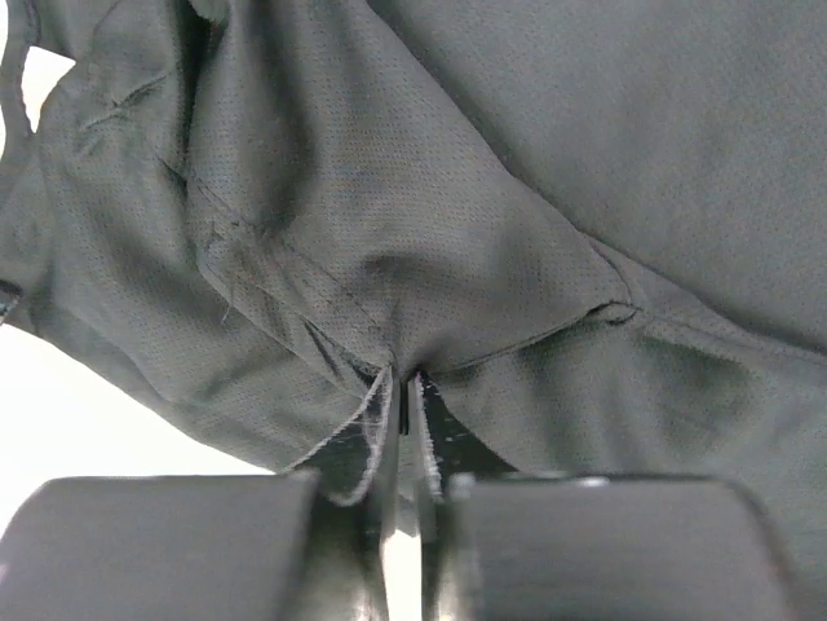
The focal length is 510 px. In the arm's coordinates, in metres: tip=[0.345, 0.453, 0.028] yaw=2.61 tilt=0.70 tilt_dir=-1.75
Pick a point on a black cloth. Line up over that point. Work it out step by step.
Black cloth: at (549, 206)
Spot straight below the gripper: (404, 382)
Error right in the image ≈ 0.039 m
Error up in the image ≈ 0.051 m
Image right, in the arm's axes = (cos(yaw), sin(yaw)) = (cos(2.61), sin(2.61)) = (-0.862, 0.507)
Image up, in the arm's axes = (-sin(yaw), cos(yaw)) = (-0.507, -0.862)
Move = error right × image right + error up × image up = 0.039 × (-0.862, 0.507) + 0.051 × (-0.507, -0.862) = (-0.059, -0.024) m
New position = tip + move = (0.345, 0.453) + (-0.059, -0.024) = (0.286, 0.429) m
Length of the move = √((-0.059)² + (-0.024)²) = 0.064 m
Already lined up (within 0.02 m)? 0.064 ≥ 0.02, so no
